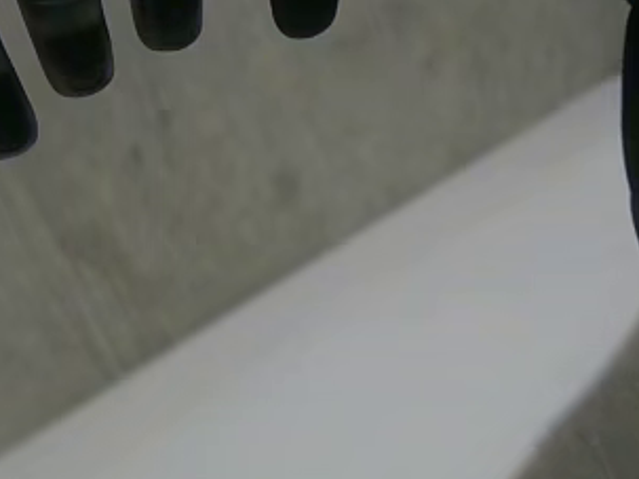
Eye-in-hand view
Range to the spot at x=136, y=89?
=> 0.683 meters, roughly.
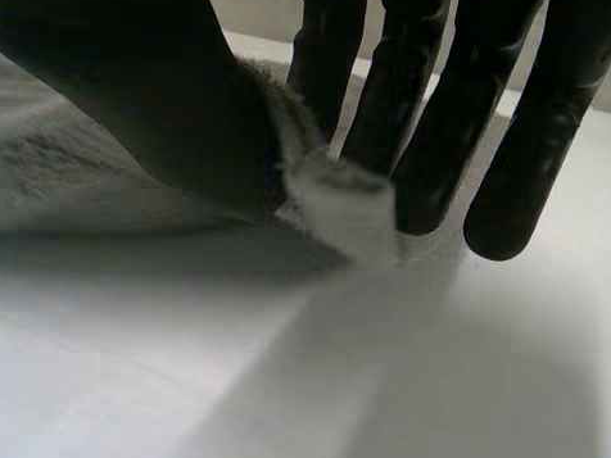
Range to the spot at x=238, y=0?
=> 0.708 meters, roughly.
